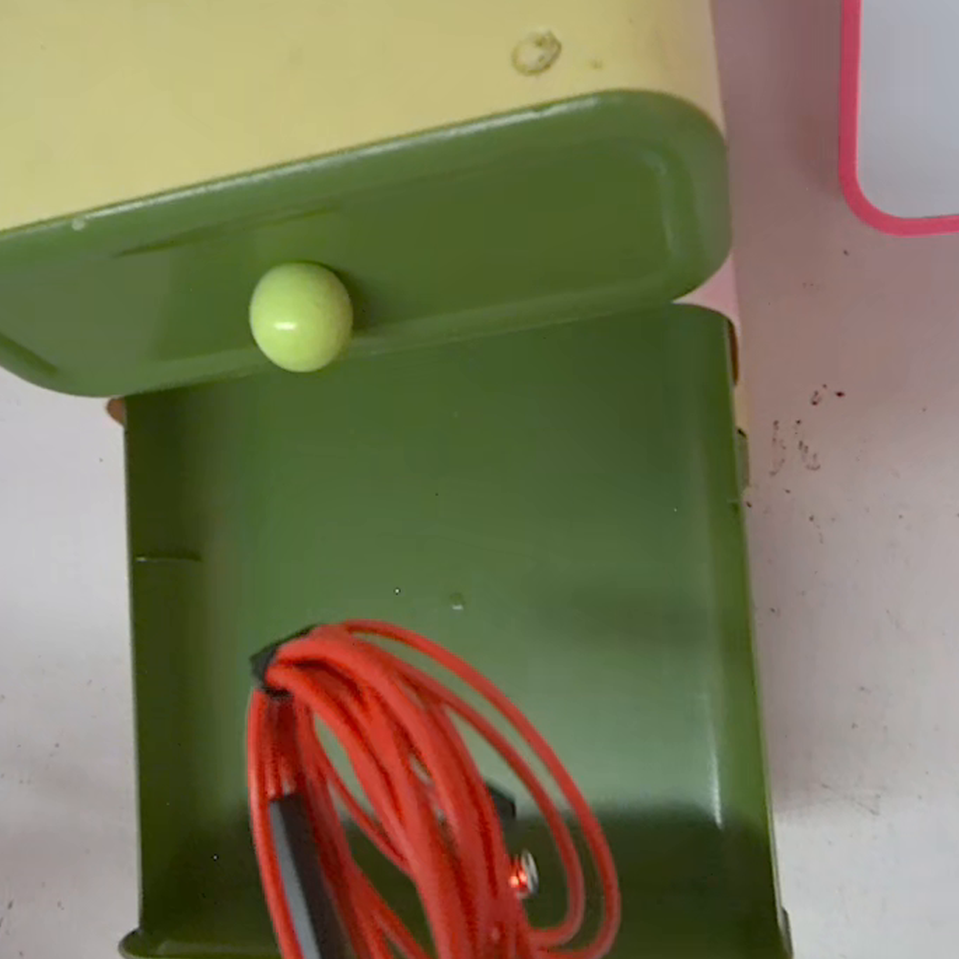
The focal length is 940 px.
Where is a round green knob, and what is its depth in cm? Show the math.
Pixel: (298, 305)
Opposite edges: (249, 317), (352, 317)
Size in the image = 352 − 249 = 103 px
Physical size ≈ 2.3 cm
Distance = focal length × physical size ÷ size in the image = 940 × 2.3 ÷ 103 = 21.0 cm
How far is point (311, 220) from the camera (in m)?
0.21
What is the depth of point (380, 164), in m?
0.19
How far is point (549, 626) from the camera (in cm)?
31.7
